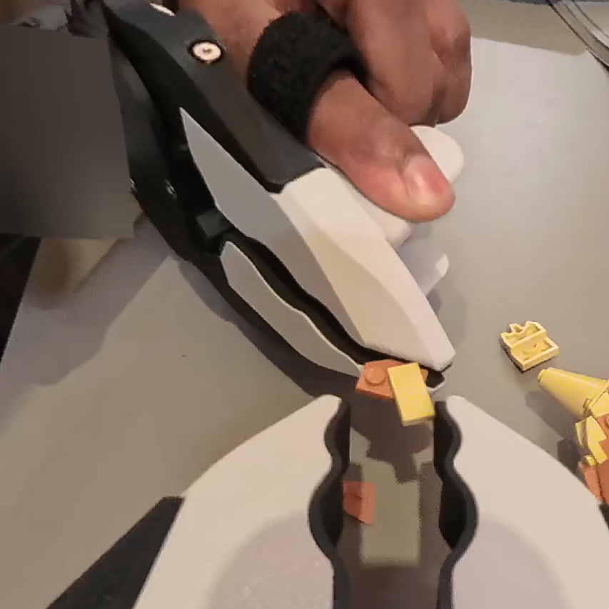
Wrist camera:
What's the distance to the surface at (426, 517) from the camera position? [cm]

Roughly 18.3 cm from the viewpoint.

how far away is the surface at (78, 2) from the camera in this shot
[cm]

Approximately 19.1 cm.

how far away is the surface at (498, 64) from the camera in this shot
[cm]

33.6 cm from the camera.

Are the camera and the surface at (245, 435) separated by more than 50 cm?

no

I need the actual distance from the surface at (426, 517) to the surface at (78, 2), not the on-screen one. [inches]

Approximately 7.1 in.

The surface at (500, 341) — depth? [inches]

Looks like 8.7 in.

